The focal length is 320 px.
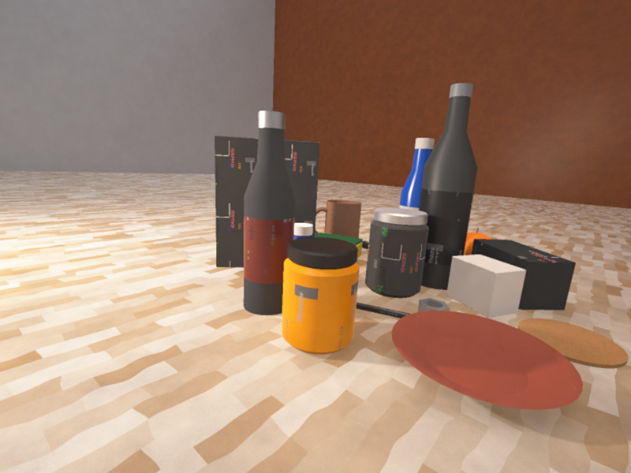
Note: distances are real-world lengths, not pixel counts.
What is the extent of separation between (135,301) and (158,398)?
0.19 metres

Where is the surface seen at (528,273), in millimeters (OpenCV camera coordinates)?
(282, 49, 426)

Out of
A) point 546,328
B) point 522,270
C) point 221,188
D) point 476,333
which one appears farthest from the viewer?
point 221,188

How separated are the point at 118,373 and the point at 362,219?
0.93m

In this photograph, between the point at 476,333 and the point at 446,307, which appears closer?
the point at 476,333

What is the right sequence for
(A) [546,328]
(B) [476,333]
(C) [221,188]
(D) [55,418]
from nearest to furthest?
(D) [55,418] → (B) [476,333] → (A) [546,328] → (C) [221,188]

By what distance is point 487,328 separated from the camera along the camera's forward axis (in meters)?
0.35

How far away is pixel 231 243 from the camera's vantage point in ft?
1.75

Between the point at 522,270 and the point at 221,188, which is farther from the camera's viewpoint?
the point at 221,188

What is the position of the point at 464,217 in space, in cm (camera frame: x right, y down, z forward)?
(22.0, -2.9, 47.5)

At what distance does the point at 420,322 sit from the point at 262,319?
0.18 metres

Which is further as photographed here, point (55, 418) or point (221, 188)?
point (221, 188)

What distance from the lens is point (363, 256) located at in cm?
65.5

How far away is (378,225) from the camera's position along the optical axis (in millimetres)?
447

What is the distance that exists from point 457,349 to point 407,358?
0.261 feet

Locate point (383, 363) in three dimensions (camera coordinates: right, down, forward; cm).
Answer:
(6.4, 11.9, 30.0)

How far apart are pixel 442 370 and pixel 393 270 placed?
0.559ft

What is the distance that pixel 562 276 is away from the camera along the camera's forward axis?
43.1 cm

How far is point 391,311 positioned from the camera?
39.3cm

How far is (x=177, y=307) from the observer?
38.8cm

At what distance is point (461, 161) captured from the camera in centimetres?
45.6

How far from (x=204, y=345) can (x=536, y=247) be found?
2.831 ft

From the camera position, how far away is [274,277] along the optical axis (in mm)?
372
